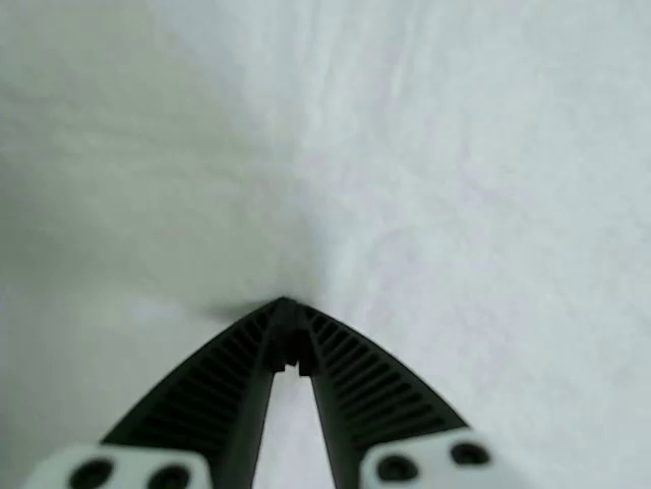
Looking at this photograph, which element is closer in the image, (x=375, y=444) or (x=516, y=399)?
(x=375, y=444)

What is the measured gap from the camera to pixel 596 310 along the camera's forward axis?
0.168 m

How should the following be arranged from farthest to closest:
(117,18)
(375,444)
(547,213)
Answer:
(547,213) > (117,18) > (375,444)

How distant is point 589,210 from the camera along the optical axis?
15.2cm

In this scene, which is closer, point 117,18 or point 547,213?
point 117,18

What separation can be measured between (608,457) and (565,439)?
2.8 centimetres

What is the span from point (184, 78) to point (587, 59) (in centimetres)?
11.4

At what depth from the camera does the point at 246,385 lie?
9.6 centimetres

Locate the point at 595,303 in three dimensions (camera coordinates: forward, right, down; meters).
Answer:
(0.167, 0.098, 0.021)

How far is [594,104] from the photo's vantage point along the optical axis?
13.9 cm

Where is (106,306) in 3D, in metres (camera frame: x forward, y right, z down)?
(0.134, -0.064, 0.018)

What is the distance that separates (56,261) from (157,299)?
0.094 feet

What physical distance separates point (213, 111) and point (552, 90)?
0.098 m

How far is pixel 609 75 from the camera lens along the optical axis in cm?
13.7

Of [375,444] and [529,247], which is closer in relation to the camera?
[375,444]

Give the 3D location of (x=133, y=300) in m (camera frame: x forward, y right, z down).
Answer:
(0.134, -0.056, 0.016)

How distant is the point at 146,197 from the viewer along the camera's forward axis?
12.4 cm

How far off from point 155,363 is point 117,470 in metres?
0.077

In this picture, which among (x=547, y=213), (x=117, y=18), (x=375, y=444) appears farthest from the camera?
(x=547, y=213)

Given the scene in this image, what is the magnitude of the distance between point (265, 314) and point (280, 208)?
31 millimetres

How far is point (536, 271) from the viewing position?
0.521 ft

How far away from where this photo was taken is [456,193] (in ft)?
0.474

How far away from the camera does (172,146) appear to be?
121 millimetres
